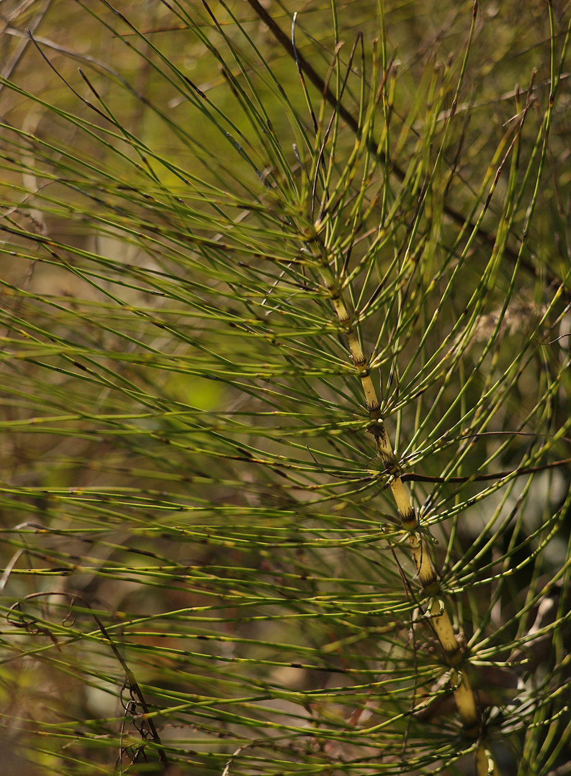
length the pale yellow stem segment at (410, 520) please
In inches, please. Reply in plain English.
Best guess, 8.7 inches.
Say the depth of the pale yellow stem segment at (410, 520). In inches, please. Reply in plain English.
Somewhere near 14.1 inches.
